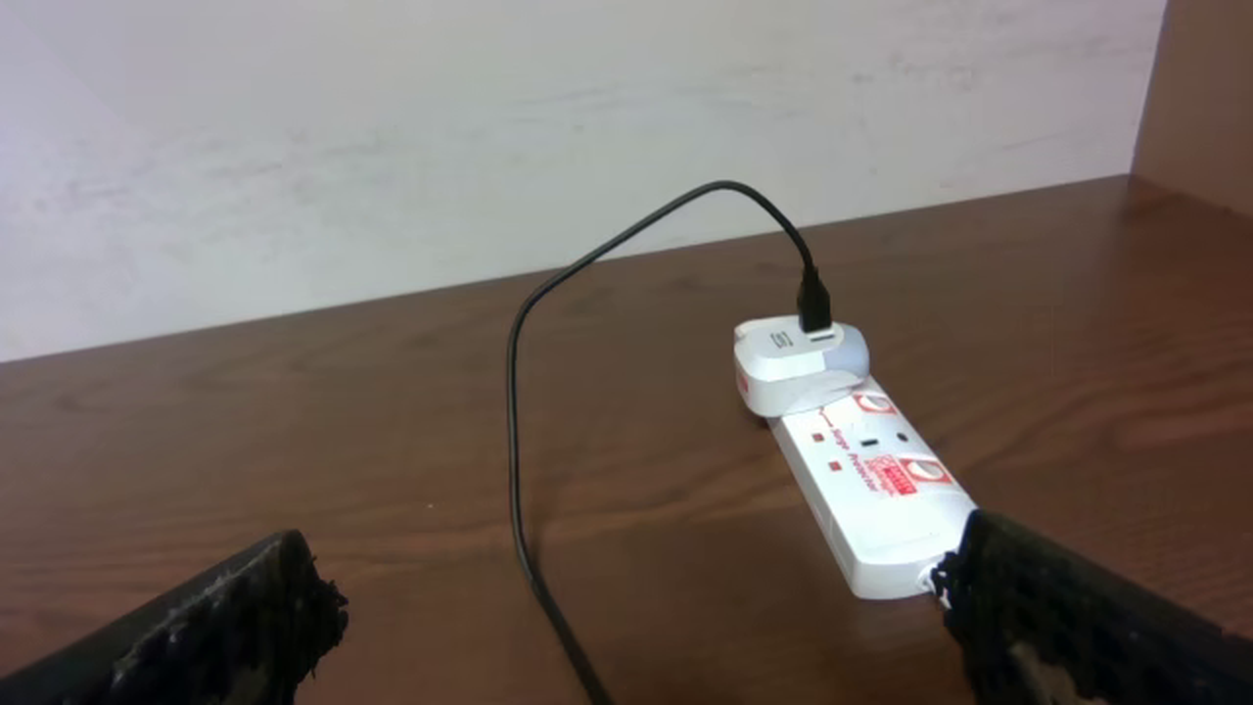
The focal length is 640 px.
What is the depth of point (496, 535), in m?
0.329
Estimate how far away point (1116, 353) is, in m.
0.381
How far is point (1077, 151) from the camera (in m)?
0.610
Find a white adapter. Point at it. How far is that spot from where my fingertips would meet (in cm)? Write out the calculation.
Where the fingertips would meet: pixel (619, 583), depth ≈ 9.5 cm
White adapter: pixel (797, 369), depth ≈ 33.0 cm
Forward = object depth − fingertip depth = 33.0 − 9.5 = 23.5 cm
Right of the fingertips ≈ 9.2 cm
Down from the fingertips ≈ -2.5 cm
Total distance = √(forward² + right² + down²) = √(23.5² + 9.2² + (-2.5)²) = 25.4 cm
